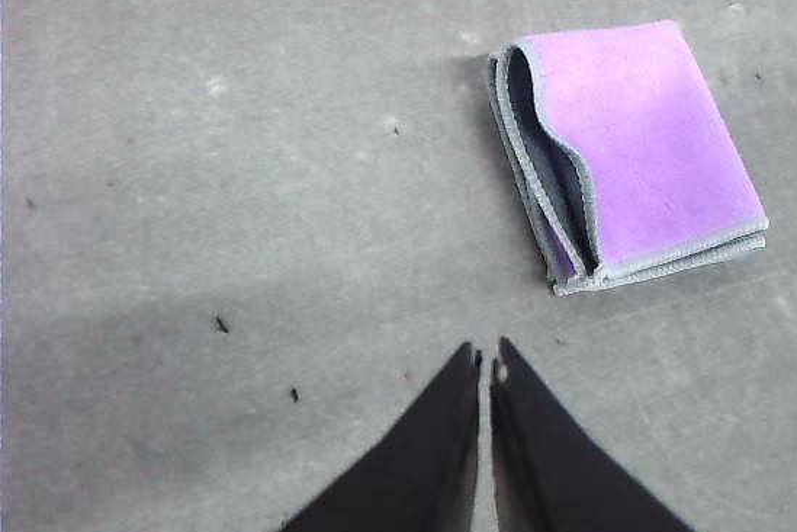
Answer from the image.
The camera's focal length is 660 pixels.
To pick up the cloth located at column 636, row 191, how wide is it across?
112 mm
